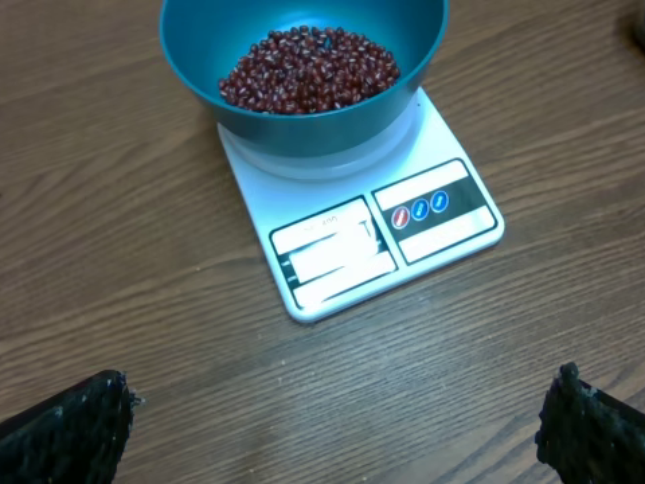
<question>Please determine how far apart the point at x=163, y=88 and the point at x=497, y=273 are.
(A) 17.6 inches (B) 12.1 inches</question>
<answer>B</answer>
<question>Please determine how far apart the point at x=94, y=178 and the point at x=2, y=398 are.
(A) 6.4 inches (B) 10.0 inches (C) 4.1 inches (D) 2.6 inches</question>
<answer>A</answer>
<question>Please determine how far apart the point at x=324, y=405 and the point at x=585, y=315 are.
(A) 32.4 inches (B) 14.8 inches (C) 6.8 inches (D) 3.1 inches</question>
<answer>C</answer>
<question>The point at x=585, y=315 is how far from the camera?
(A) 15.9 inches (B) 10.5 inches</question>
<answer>B</answer>
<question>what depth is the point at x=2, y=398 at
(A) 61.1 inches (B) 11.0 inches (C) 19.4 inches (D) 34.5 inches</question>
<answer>B</answer>
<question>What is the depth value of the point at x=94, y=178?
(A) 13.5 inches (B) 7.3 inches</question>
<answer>A</answer>
